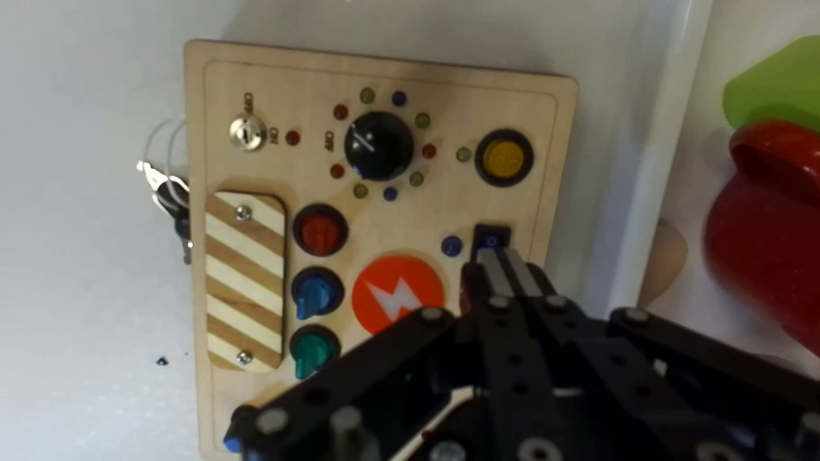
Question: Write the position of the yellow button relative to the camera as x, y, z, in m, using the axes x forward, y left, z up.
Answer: 0.182, -0.037, 0.030

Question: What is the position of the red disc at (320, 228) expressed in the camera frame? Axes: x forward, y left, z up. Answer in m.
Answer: 0.191, 0.036, 0.001

